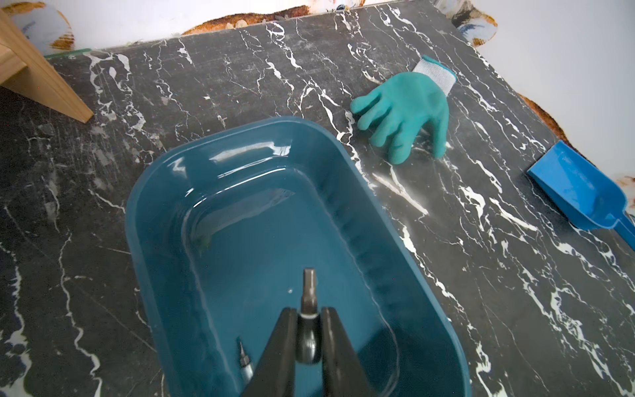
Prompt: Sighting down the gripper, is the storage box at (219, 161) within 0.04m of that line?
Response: nope

